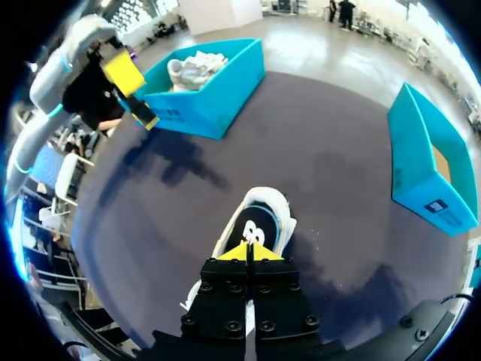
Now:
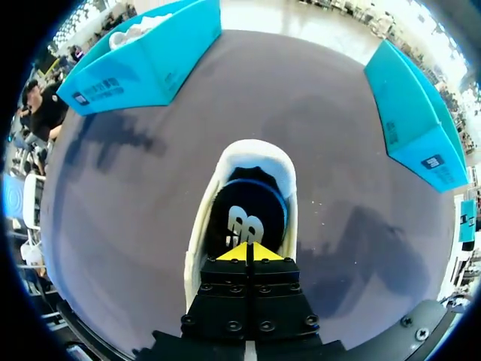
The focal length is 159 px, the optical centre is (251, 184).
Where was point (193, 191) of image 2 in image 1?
[231, 210]
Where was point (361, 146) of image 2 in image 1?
[368, 191]
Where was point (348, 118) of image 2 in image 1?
[361, 165]
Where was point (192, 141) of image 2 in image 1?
[235, 174]
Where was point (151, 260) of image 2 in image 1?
[188, 252]
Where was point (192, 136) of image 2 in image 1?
[235, 170]
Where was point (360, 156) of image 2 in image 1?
[365, 199]
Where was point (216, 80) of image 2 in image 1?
[258, 125]
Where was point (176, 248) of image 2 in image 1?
[210, 247]
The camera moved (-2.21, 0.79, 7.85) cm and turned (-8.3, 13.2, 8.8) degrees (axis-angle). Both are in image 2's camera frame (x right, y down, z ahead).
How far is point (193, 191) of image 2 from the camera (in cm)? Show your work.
Same point in image 1: (231, 210)
Lens distortion: small
Corrected for the turn = (231, 210) rotated by (8.3, -13.2, -8.8) degrees = (195, 193)
Parallax in x = 195 - 193 = 2 px, too small to triangulate
Depth ≈ 19.1 cm
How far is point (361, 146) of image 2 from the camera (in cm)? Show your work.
Same point in image 1: (368, 191)
Lens distortion: too large to triangulate
Depth ≈ 21.7 cm
